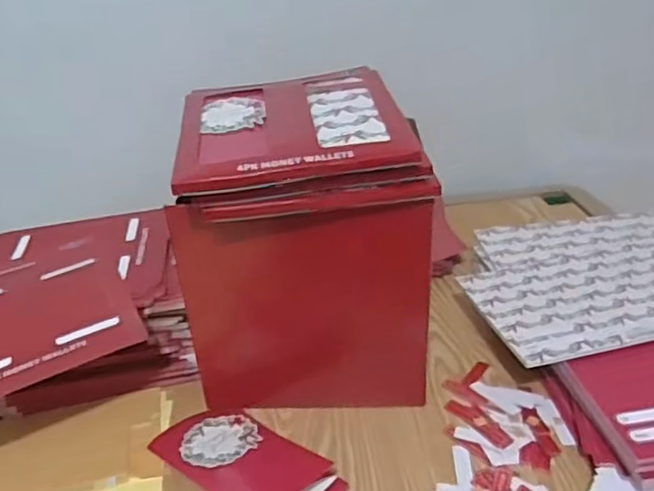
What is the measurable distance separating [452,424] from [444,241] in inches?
11.76

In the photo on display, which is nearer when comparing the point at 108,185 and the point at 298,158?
the point at 298,158

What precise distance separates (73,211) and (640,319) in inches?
33.87

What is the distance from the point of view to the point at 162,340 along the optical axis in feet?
2.121

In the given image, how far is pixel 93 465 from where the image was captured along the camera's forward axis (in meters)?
0.573

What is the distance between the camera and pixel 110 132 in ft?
3.390

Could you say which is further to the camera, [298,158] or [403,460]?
[403,460]

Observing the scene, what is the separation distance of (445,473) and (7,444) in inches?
16.34

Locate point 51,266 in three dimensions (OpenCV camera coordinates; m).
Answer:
(-0.300, 0.022, 0.673)

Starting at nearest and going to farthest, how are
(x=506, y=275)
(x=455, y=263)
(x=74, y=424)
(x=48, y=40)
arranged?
(x=74, y=424)
(x=506, y=275)
(x=455, y=263)
(x=48, y=40)

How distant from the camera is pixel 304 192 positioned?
49.1 cm

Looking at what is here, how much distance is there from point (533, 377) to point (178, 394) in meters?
0.373

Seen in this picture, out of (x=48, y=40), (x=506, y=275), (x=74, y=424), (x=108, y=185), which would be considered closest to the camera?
(x=74, y=424)

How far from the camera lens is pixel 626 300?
640mm

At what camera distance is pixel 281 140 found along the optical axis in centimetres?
49.1

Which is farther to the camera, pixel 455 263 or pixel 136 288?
pixel 455 263

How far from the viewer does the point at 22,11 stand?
2.892 ft

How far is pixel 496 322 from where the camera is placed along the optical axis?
0.626 meters

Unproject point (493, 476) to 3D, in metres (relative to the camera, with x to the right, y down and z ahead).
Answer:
(0.143, 0.198, 0.532)

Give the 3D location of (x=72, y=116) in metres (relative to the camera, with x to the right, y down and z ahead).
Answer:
(-0.408, -0.208, 0.990)

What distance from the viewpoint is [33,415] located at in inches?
24.70

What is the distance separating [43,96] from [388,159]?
0.703 meters

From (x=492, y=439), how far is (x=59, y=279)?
0.462 meters
